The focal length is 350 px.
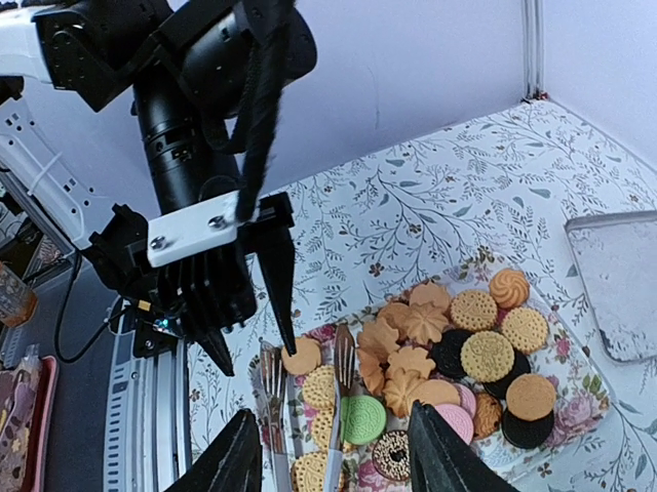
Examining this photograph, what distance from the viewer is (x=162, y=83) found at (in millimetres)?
179

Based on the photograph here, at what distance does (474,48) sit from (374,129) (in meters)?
0.251

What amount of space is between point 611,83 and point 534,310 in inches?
17.16

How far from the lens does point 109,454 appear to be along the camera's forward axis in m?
0.308

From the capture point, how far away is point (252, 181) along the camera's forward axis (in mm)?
112

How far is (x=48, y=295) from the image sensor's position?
1.859 feet

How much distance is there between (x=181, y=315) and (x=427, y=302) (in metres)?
0.258

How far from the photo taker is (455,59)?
0.548m

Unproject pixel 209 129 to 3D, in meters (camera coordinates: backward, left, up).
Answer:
(-0.189, 0.070, 0.067)

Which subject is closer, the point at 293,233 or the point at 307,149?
the point at 293,233

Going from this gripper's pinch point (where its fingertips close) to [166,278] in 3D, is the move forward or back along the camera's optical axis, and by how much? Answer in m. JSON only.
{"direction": "forward", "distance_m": 0.024}

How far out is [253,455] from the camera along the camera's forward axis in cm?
8.7

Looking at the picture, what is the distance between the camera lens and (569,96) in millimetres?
522

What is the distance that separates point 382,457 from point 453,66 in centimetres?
61.5

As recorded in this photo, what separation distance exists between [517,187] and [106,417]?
62.0 cm

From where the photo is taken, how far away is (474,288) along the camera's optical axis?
0.341 m

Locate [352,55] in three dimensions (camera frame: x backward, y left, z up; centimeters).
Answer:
(-51.3, -3.7, 30.6)

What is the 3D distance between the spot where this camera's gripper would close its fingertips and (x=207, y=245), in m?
0.076

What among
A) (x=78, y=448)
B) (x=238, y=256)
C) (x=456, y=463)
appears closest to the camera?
(x=456, y=463)

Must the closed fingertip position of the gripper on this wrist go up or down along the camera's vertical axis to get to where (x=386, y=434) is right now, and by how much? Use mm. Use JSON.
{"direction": "down", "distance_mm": 102}

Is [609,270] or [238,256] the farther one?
[609,270]

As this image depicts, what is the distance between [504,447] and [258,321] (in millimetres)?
291

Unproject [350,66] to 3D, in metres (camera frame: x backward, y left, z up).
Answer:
(-0.524, -0.034, 0.292)

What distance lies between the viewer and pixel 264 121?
100 millimetres

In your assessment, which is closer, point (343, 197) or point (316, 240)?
point (316, 240)

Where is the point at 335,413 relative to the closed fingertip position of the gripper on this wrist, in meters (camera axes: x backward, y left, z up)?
(-0.178, -0.003, -0.090)

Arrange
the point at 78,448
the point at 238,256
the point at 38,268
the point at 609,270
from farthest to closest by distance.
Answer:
the point at 38,268 > the point at 78,448 > the point at 609,270 > the point at 238,256
